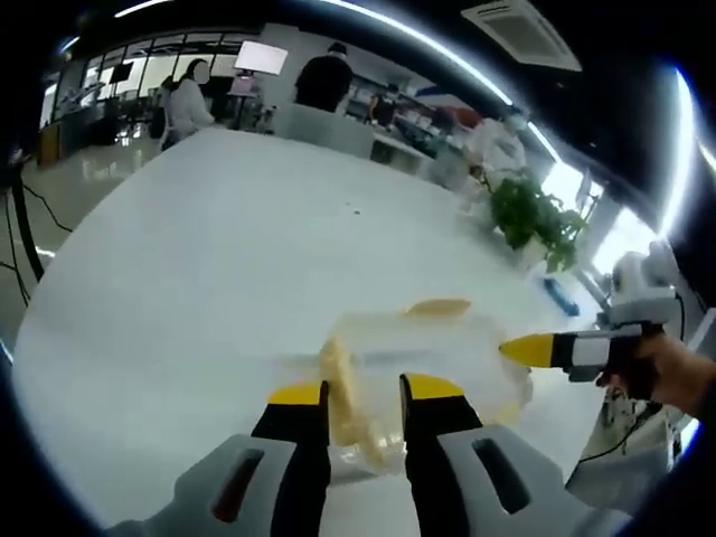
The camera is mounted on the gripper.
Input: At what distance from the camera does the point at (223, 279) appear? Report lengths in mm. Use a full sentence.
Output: The camera is separated from the point at (223, 279) by 218mm.
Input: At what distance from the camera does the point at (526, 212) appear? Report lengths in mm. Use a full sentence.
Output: The camera is separated from the point at (526, 212) by 566mm.
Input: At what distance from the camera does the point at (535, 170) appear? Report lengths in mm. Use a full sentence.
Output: The camera is separated from the point at (535, 170) by 3913mm.
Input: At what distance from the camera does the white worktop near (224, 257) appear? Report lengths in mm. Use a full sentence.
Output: The camera is separated from the white worktop near (224, 257) by 240mm.
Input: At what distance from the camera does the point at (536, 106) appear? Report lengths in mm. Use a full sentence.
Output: The camera is separated from the point at (536, 106) by 2477mm.
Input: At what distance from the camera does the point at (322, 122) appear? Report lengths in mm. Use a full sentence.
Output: The camera is separated from the point at (322, 122) by 834mm.
